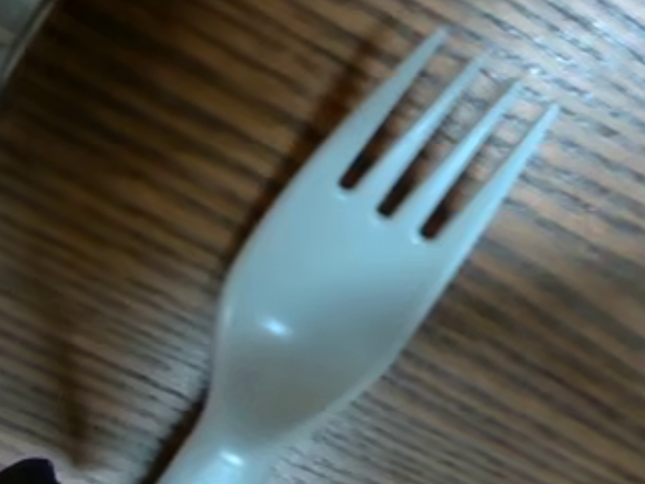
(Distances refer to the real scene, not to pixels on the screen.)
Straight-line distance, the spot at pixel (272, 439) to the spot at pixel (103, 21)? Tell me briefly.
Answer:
The distance is about 0.059 m.
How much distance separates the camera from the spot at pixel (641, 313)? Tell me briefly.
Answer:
Roughly 0.094 m.
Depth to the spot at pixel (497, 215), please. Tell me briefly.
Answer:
Looks like 0.091 m.
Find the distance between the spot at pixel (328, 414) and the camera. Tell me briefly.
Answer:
I'd say 0.096 m.
